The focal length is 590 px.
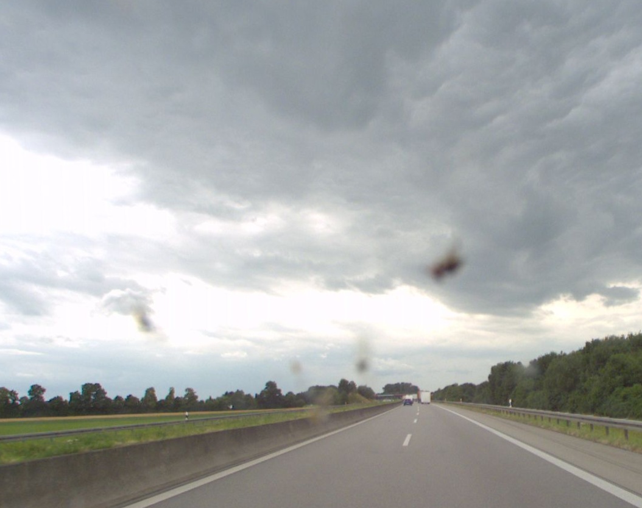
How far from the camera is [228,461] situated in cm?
1360

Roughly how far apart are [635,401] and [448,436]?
58483 mm

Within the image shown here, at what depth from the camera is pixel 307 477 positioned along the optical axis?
36.2 ft

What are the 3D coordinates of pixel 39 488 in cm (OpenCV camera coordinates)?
(-350, 291, 757)

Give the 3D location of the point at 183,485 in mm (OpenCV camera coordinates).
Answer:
(-2494, 4123, 10602)

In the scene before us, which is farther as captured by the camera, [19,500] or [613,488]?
[613,488]

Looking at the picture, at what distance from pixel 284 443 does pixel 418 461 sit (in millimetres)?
7023

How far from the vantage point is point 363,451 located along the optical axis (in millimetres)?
16106

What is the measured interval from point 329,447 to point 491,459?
6108 mm

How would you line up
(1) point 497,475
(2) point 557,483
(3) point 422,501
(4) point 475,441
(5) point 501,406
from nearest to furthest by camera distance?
(3) point 422,501 < (2) point 557,483 < (1) point 497,475 < (4) point 475,441 < (5) point 501,406

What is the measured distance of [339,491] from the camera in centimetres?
920

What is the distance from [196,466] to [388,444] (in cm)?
818

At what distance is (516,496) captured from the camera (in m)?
7.95

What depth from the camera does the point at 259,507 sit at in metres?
8.12

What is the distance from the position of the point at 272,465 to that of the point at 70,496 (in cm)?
603

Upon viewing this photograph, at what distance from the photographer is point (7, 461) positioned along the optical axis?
24.9 feet

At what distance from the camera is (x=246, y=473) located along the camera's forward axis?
12064 millimetres

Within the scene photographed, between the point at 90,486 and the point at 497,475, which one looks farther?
the point at 497,475

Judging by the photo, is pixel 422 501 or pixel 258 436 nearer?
pixel 422 501

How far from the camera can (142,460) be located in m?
10.2

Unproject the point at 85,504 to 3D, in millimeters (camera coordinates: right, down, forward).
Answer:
(-3185, 3359, 8077)

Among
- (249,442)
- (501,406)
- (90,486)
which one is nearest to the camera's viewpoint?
(90,486)

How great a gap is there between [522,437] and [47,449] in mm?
16036
